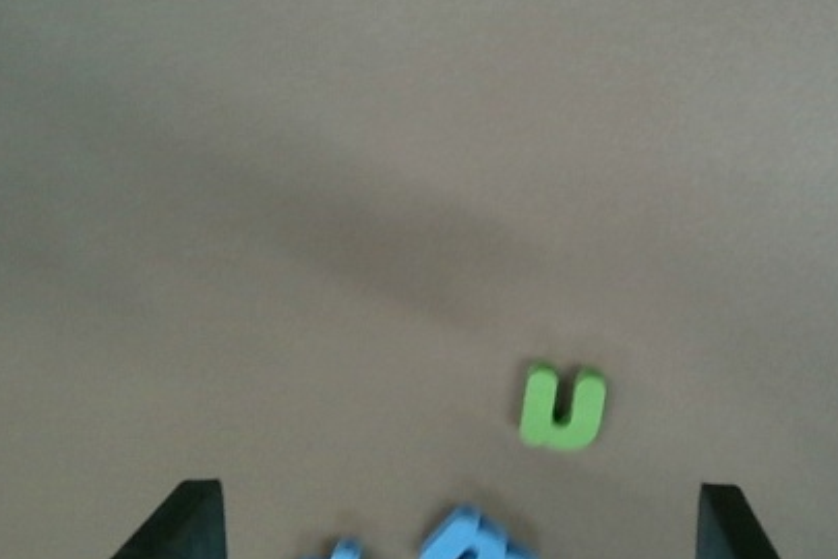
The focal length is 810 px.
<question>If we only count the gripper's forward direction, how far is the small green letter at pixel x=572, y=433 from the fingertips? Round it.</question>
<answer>The along-axis distance from the fingertips to the small green letter at pixel x=572, y=433 works out to 8 cm.</answer>
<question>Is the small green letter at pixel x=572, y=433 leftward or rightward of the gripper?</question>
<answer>In the photo, the small green letter at pixel x=572, y=433 is found to the right of the gripper.</answer>
